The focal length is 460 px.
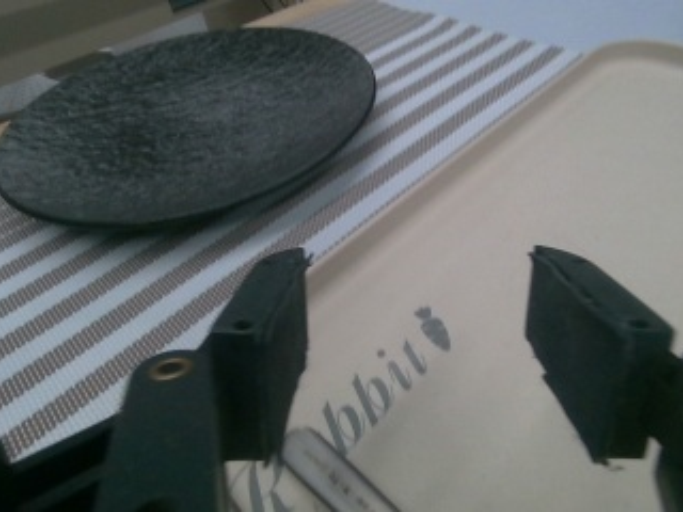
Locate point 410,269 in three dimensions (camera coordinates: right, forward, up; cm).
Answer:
(2.8, 18.7, -0.6)

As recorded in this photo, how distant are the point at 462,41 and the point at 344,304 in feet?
0.831

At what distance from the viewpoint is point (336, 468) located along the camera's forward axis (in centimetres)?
13.8

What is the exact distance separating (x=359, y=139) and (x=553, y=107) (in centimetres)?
11.2

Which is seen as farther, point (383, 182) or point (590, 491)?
point (383, 182)

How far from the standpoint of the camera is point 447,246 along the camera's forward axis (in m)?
0.193

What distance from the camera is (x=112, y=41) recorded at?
1268 mm

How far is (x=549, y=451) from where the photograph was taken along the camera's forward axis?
13.2 centimetres

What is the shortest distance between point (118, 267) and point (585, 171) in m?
0.221

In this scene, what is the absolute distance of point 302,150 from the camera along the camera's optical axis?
0.756ft

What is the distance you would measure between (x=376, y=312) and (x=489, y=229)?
2.53 inches

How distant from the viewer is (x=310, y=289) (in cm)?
18.0

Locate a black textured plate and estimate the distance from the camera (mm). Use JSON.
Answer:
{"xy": [184, 118], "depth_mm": 283}

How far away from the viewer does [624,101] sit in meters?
0.253

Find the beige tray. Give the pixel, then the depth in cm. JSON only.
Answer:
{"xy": [669, 180], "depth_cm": 20.4}

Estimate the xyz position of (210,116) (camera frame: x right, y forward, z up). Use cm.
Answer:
(-7.8, 28.1, 8.3)

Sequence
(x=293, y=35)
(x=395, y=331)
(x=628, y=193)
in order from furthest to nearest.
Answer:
(x=293, y=35), (x=628, y=193), (x=395, y=331)

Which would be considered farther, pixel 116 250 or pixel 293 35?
pixel 293 35

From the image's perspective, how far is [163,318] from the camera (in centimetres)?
18.8
